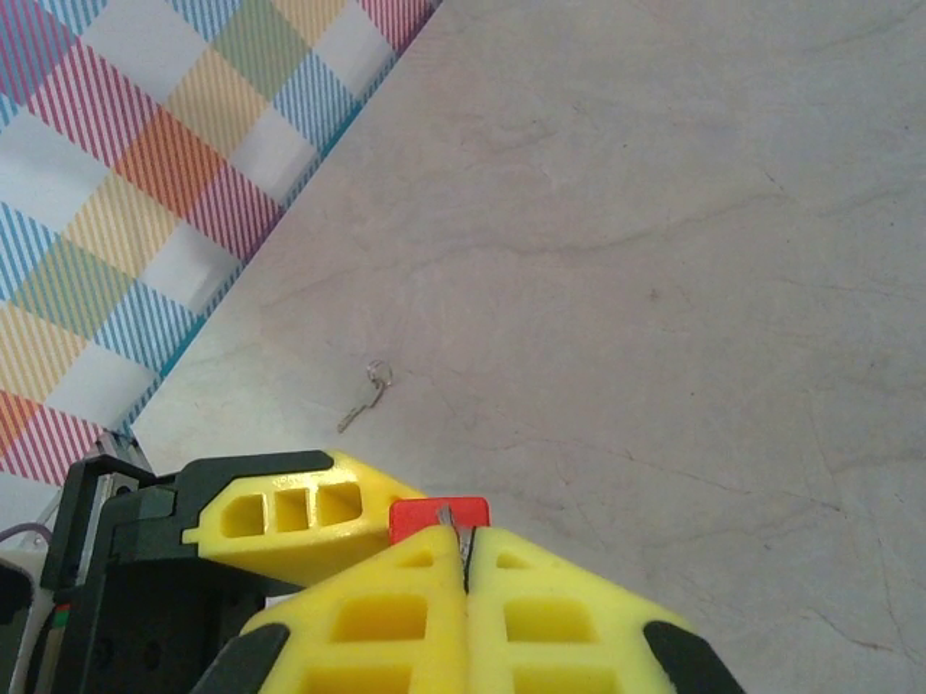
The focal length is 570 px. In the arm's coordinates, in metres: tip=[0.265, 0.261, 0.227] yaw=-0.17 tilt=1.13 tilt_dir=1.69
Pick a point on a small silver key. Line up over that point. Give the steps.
Small silver key: at (378, 369)
Where the gripper would land: (721, 667)
Gap right in the image ≈ -0.207 m
Gap up in the image ≈ 0.221 m
Image right, in the arm's axes = (cos(yaw), sin(yaw)) = (cos(-0.17), sin(-0.17)) = (0.986, -0.169)
Image up, in the arm's axes = (-sin(yaw), cos(yaw)) = (0.169, 0.986)
Move = gap right * image right + gap up * image up = -0.207 * (0.986, -0.169) + 0.221 * (0.169, 0.986) = (-0.167, 0.253) m
New position = tip + move = (0.265, 0.261) + (-0.167, 0.253) = (0.098, 0.514) m
Distance to move = sqrt((-0.167)^2 + 0.253^2) = 0.303 m
Lined up to begin with (within 0.02 m)? 0.303 >= 0.02, so no
